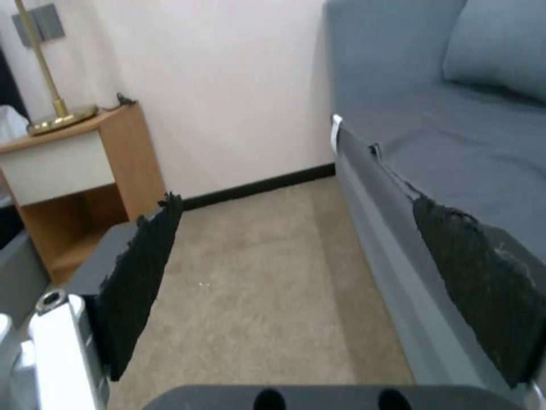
is pixel [261, 200] behind pixel [447, 197] depth-wise
Yes or no?

Yes

Looking at this photo, is pixel [75, 240] farther from the camera than pixel [348, 247]? Yes or no?

Yes

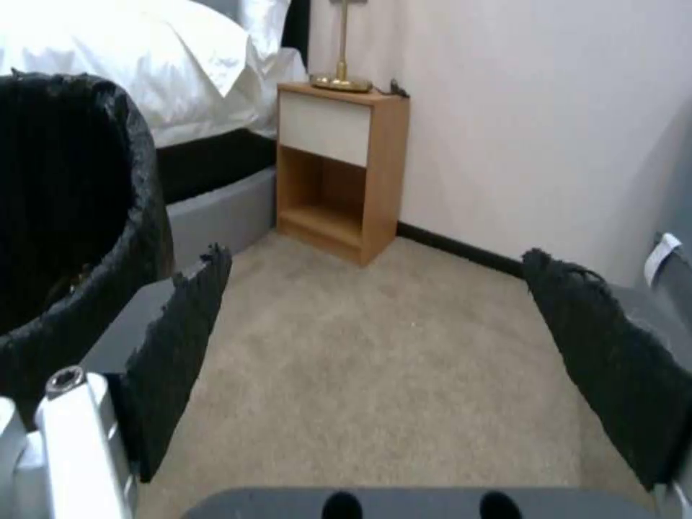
is pixel [549, 29] behind pixel [406, 251] depth-wise
Yes or no?

No

Looking at this photo, is pixel [345, 204] farther from the camera than pixel [548, 221]? Yes or no?

Yes

